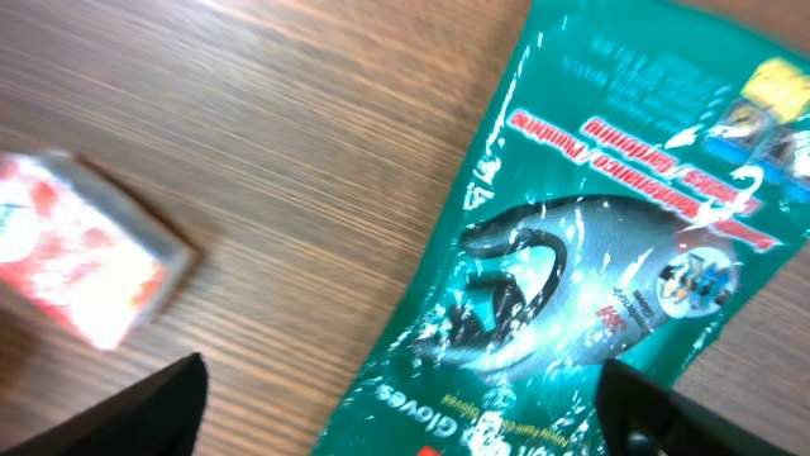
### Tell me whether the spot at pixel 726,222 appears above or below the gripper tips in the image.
above

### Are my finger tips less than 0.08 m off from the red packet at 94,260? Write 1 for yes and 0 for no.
0

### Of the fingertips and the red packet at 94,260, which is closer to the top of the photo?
the red packet at 94,260

